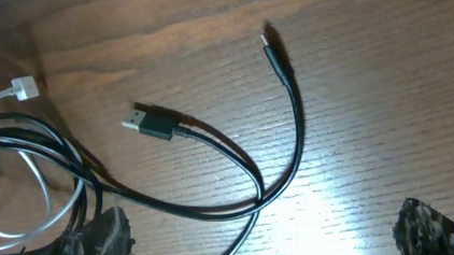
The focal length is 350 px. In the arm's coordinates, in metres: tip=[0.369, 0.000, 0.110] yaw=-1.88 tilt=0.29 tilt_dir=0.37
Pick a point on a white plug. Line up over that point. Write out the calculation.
White plug: pixel (25, 88)
Going straight down, the gripper lands at: (293, 131)
Gap right in the picture ≈ -0.169 m
Gap up in the picture ≈ 0.024 m
Picture right, in the arm's axes = (cos(yaw), sin(yaw)) = (cos(-1.88), sin(-1.88)) = (-0.304, -0.953)
Picture up, in the arm's axes = (-sin(yaw), cos(yaw)) = (0.953, -0.304)
Move = gap right × picture right + gap up × picture up = -0.169 × (-0.304, -0.953) + 0.024 × (0.953, -0.304) = (0.074, 0.154) m
Target = tip + move = (0.369, 0.000) + (0.074, 0.154) = (0.443, 0.154) m
Distance to move = √(0.074² + 0.154²) = 0.171 m
Lined up already (within 0.02 m)? 0.171 ≥ 0.02, so no
